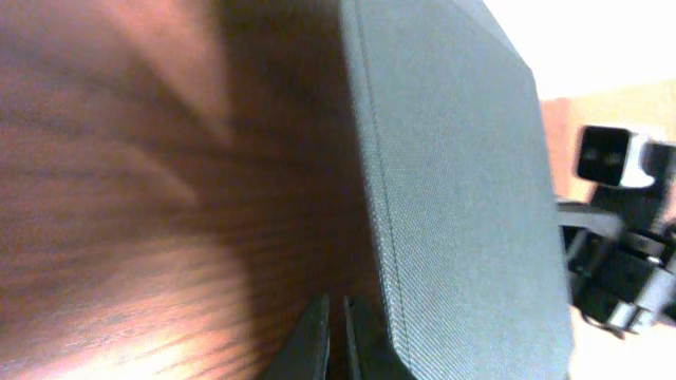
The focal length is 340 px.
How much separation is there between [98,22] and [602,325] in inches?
12.63

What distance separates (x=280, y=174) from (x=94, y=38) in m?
0.08

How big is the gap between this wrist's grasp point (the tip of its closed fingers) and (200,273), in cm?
5.8

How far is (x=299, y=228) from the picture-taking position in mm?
162

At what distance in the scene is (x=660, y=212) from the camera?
240mm

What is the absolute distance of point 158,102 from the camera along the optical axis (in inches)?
4.55

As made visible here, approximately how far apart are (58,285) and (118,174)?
3.4 centimetres

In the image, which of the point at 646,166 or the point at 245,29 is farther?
the point at 646,166

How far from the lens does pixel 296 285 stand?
0.521ft

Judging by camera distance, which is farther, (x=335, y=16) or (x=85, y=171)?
(x=335, y=16)

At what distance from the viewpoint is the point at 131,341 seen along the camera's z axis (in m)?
0.11

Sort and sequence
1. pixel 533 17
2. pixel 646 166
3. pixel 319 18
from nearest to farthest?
1. pixel 319 18
2. pixel 646 166
3. pixel 533 17

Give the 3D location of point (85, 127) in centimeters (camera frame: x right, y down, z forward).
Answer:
(-7.5, -1.8, 9.9)

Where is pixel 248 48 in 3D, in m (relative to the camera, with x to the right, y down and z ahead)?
(-0.039, -0.060, 0.145)

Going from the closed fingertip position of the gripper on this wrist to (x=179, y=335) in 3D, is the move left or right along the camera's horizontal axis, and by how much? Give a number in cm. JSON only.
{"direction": "left", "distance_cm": 5.5}

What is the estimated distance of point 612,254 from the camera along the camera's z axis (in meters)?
0.23

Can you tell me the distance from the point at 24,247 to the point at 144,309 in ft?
0.12

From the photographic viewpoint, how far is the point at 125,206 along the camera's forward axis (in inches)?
4.18

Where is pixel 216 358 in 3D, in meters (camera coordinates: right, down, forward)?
(-0.046, 0.063, 0.127)

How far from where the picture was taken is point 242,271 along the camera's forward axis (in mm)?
137

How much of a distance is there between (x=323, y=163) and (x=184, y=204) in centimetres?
7.6

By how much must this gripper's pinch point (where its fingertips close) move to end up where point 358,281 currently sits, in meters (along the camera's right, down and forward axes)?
(0.011, 0.018, 0.099)

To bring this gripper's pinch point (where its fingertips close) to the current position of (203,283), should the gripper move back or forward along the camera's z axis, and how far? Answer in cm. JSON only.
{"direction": "forward", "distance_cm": 2.9}

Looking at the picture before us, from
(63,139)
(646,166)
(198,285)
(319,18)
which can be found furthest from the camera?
(646,166)

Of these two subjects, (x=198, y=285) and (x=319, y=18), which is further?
(x=319, y=18)

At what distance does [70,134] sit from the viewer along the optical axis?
96 mm

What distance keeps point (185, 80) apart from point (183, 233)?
5.5 cm
